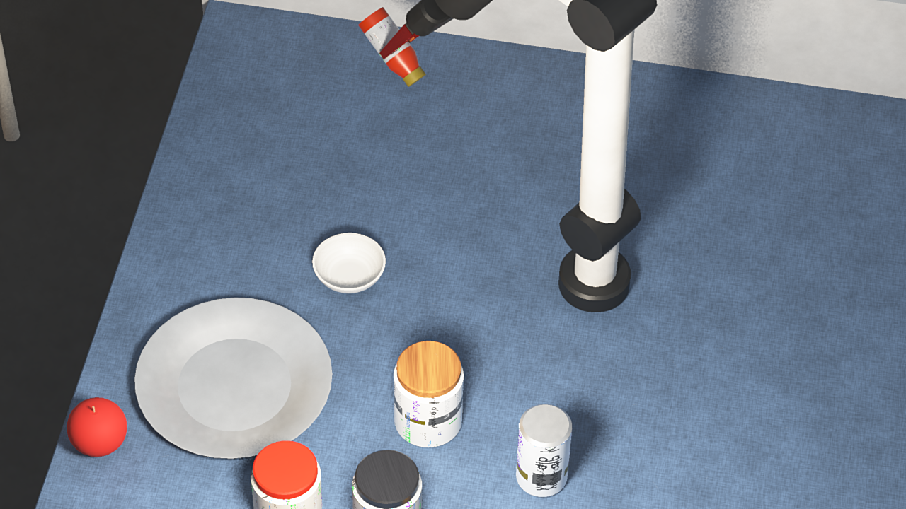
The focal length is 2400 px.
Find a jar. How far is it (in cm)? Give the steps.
Pixel: (428, 394)
Endpoints: (428, 341), (428, 447)
Apparent size = 447 - 341 = 106 px
Real size ≈ 14.3 cm
Distance from the camera = focal length × real size / apparent size = 2400 × 14.3 / 106 = 323.8 cm
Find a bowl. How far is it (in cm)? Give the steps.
Pixel: (349, 262)
Endpoints: (313, 263), (384, 263)
Apparent size = 384 - 313 = 71 px
Real size ≈ 9.8 cm
Distance from the camera = focal length × real size / apparent size = 2400 × 9.8 / 71 = 331.3 cm
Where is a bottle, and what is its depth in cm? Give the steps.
Pixel: (399, 59)
Endpoints: (369, 15), (417, 81)
Apparent size = √((417 - 369)² + (81 - 15)²) = 82 px
Real size ≈ 11.0 cm
Distance from the camera = focal length × real size / apparent size = 2400 × 11.0 / 82 = 322.0 cm
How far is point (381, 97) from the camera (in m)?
3.497
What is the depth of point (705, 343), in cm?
323.1
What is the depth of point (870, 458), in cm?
312.0
